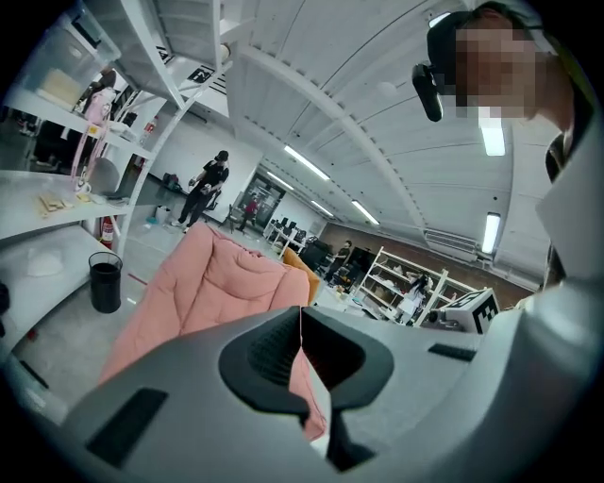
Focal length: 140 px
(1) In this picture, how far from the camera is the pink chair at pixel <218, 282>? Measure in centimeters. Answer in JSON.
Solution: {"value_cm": 55.9}
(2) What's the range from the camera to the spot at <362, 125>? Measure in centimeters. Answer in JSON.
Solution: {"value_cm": 169.8}
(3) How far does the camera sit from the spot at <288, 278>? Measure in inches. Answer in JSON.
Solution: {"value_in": 28.6}
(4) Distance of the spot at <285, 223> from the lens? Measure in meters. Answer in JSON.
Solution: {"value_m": 4.698}
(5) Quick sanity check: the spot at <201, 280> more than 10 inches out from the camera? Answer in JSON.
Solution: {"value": true}
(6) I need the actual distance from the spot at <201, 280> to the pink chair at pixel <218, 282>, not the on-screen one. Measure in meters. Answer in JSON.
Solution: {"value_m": 0.074}
